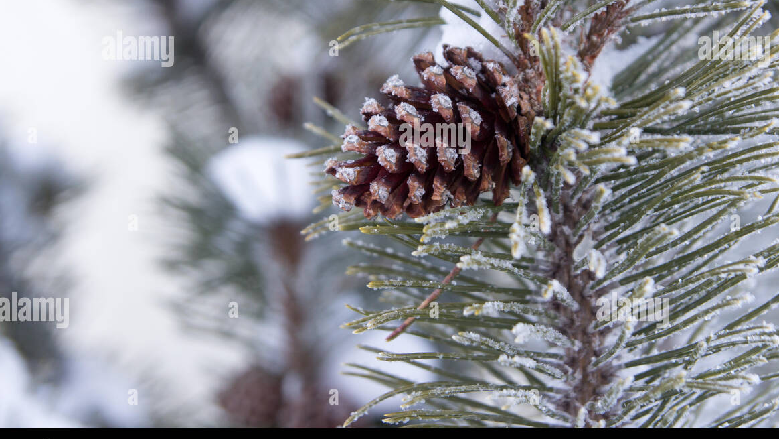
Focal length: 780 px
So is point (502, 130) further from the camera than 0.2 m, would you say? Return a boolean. false
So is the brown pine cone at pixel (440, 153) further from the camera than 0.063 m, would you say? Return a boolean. true
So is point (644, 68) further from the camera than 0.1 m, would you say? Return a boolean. true
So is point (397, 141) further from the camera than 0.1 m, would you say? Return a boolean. true
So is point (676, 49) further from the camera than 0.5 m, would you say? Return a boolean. false
